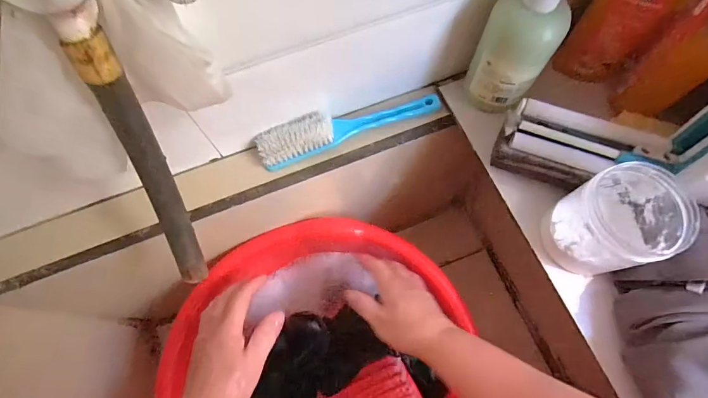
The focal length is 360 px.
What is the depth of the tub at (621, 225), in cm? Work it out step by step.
Edge pixels: (542, 242), (698, 205)
True span parallel to the image plane ≈ 15.0 cm
Apparent span = √((698 - 542)² + (242 - 205)²) = 160 px
Distance = focal length × true span / apparent span = 360 × 15.0 / 160 = 33.8 cm
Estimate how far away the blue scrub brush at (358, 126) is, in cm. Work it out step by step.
Edge pixels: (263, 160), (437, 96)
True span parallel to the image plane ≈ 21.9 cm
Apparent span = √((437 - 263)² + (160 - 96)²) = 185 px
Distance = focal length × true span / apparent span = 360 × 21.9 / 185 = 42.6 cm
